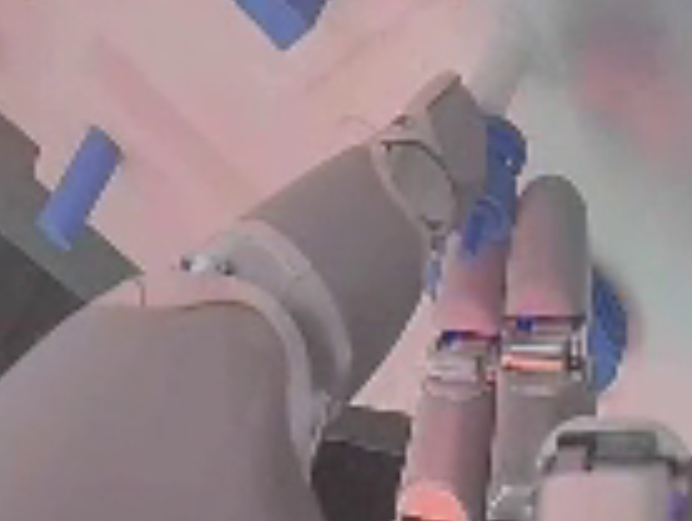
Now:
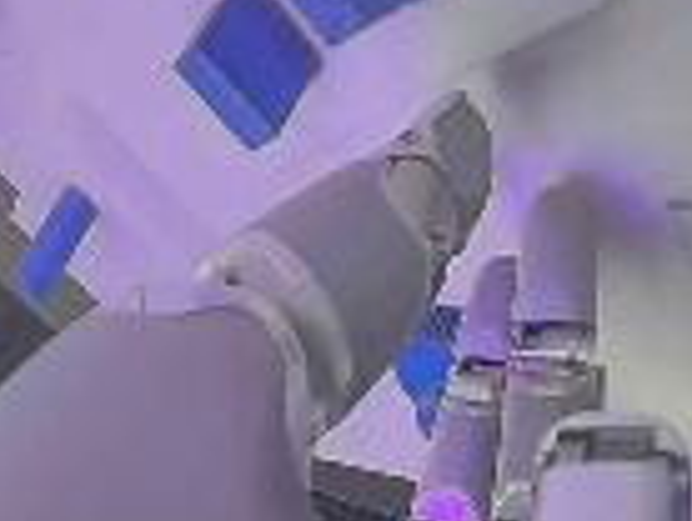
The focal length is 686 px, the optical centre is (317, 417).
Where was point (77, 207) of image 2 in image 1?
[101, 150]
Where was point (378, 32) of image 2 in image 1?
out of view
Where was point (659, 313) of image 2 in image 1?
out of view
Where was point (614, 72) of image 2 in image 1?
out of view
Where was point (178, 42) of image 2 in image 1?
out of view
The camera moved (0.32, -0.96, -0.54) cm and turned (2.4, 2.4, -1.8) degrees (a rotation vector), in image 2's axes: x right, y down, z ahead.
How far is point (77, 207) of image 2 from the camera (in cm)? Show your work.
Match in image 1: (101, 150)
Lens distortion: too large to triangulate
Estimated depth ≈ 25.2 cm
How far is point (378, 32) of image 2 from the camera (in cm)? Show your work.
Match in image 1: out of view, so can't triangulate
Estimated depth ≈ 11.5 cm
